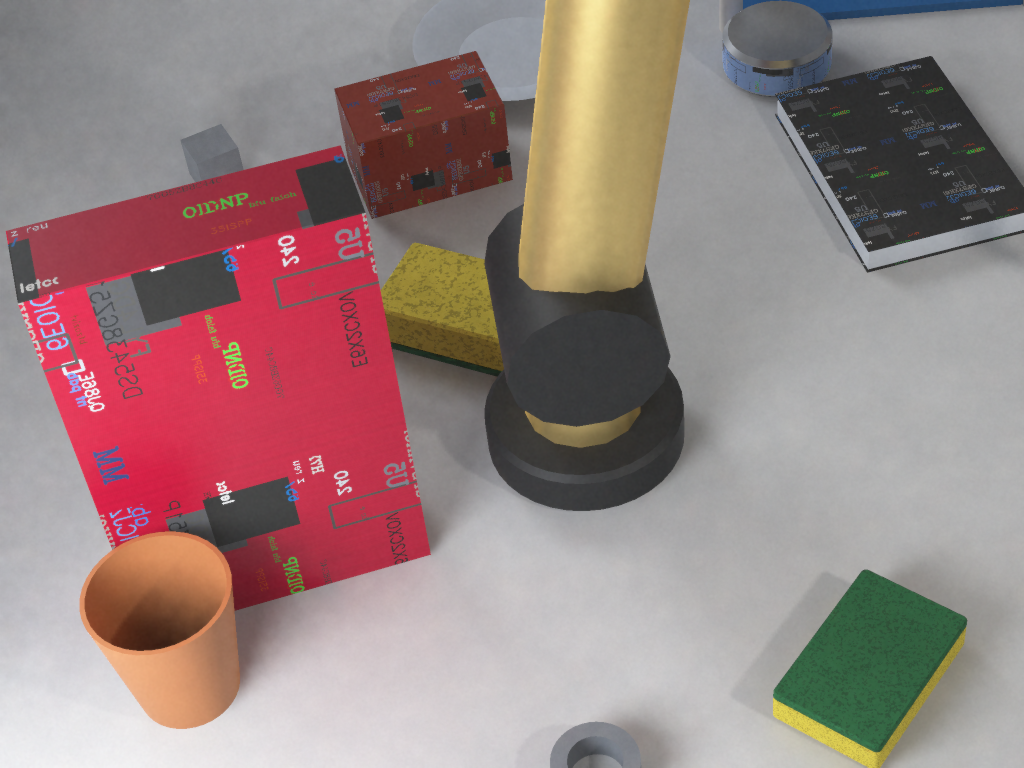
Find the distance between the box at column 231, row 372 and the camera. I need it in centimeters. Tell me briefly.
It's 107 cm away.

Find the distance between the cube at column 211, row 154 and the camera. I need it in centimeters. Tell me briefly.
It's 147 cm away.

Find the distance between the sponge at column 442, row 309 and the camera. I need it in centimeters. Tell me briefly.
It's 133 cm away.

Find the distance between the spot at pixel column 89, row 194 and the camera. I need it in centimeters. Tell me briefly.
It's 150 cm away.

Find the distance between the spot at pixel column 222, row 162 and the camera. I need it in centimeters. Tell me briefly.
It's 148 cm away.

